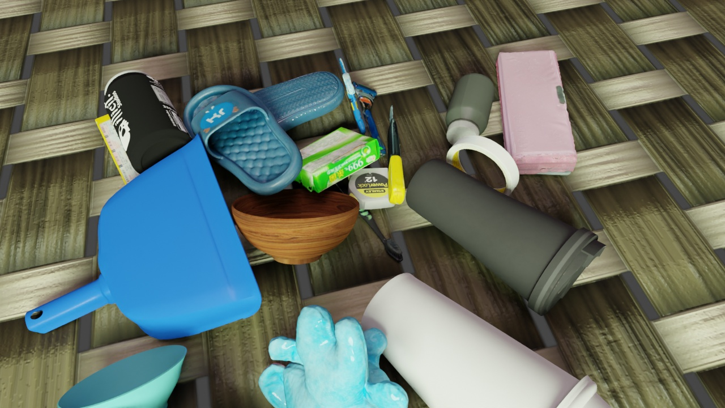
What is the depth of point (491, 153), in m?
0.65
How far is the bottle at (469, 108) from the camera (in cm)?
74.1
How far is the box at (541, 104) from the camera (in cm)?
76.1
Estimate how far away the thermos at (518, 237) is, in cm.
60.7
